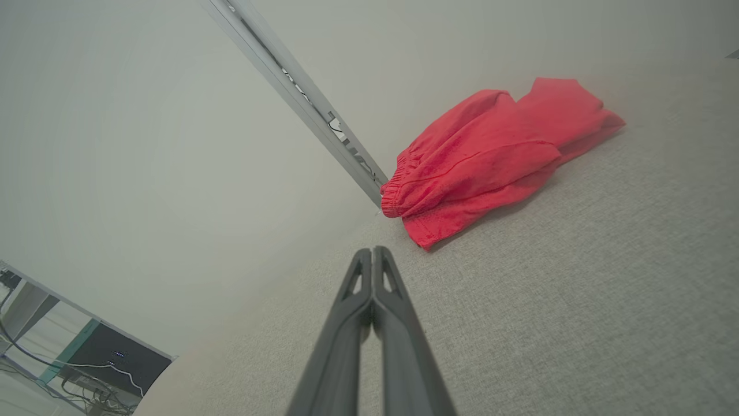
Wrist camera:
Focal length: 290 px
Prompt: Is pixel column 620, row 237 located more distant from the camera compared to pixel column 235, row 93? Write 1 for yes and 0 for no.
Response: 0

Prompt: pixel column 343, row 60 or pixel column 342, row 358 nearer to camera
Reply in plain English.
Response: Pretty sure it's pixel column 342, row 358.

Prompt: camera distance: pixel column 85, row 208 less than pixel column 566, row 348? Write 1 for yes and 0 for no.
Response: 0

Prompt: Quick one: depth of pixel column 646, row 340? Round it. Reply in plain English.
Response: About 14 cm from the camera.

